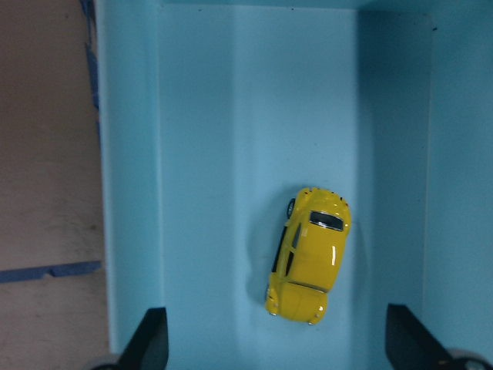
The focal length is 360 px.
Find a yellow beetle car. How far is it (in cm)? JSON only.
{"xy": [310, 252], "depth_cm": 25.5}
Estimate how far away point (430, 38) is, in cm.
28.6
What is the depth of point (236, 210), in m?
0.29
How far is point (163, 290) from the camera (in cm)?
28.6
